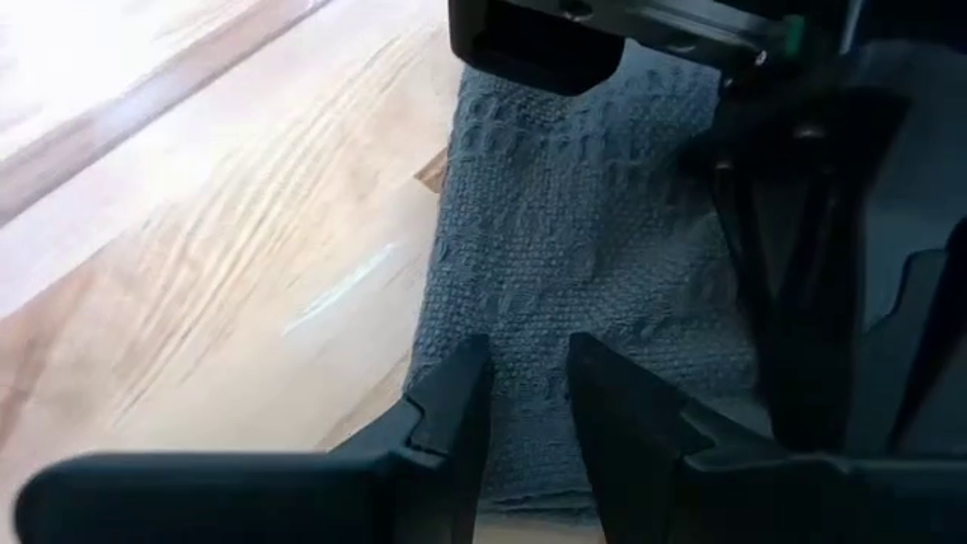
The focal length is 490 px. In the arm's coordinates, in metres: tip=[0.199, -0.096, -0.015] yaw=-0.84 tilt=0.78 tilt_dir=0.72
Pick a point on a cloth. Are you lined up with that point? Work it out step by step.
Cloth: at (579, 248)
Spot straight below the gripper: (532, 361)
Offset right in the picture ≈ 0.011 m
Offset up in the picture ≈ 0.025 m
Picture right, in the arm's axes = (cos(yaw), sin(yaw)) = (cos(-0.84), sin(-0.84)) = (0.667, -0.745)
Picture up, in the arm's axes = (-sin(yaw), cos(yaw)) = (0.745, 0.667)
Move = offset right × picture right + offset up × picture up = 0.011 × (0.667, -0.745) + 0.025 × (0.745, 0.667) = (0.026, 0.008) m
Target = tip + move = (0.199, -0.096) + (0.026, 0.008) = (0.225, -0.088) m
Distance to move = √(0.026² + 0.008²) = 0.027 m
Lined up (within 0.02 m)? 0.027 ≥ 0.02, so no
